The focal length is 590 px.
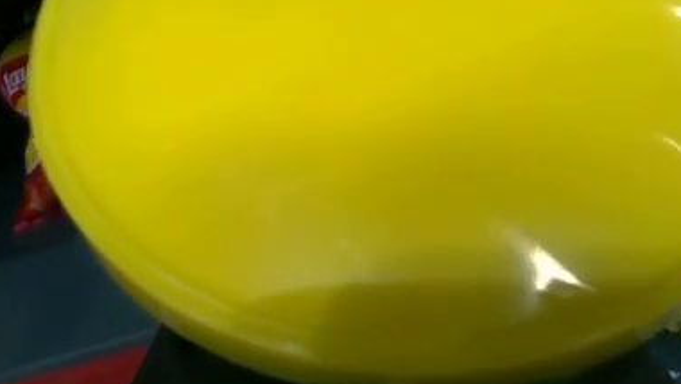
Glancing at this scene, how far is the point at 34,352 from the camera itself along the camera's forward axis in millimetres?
404

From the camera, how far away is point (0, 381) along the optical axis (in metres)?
0.39

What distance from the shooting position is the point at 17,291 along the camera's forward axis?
1.516ft

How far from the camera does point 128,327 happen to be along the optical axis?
40.7cm

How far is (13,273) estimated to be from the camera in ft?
1.58

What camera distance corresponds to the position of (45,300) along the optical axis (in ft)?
1.46

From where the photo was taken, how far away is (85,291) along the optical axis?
1.471ft

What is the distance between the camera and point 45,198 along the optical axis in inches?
20.24
